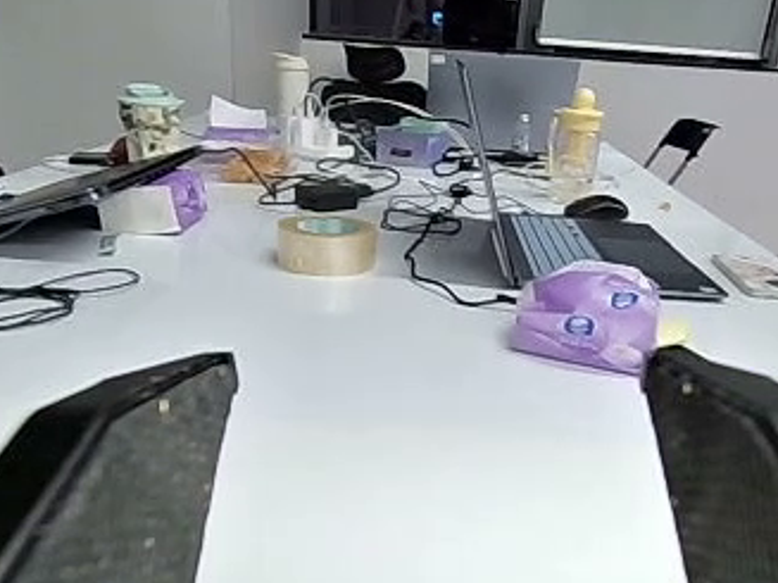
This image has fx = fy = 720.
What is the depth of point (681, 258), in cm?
89.6
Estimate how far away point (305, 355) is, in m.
0.59
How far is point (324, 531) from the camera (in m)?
0.38
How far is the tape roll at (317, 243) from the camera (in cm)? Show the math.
Actual size ≈ 10.2 cm
Edge pixels: (279, 246), (374, 246)
Size in pixels = 374 - 279 = 95 px
Distance = focal length · actual size / size in pixels = 720 · 10.2 / 95 = 77.3 cm
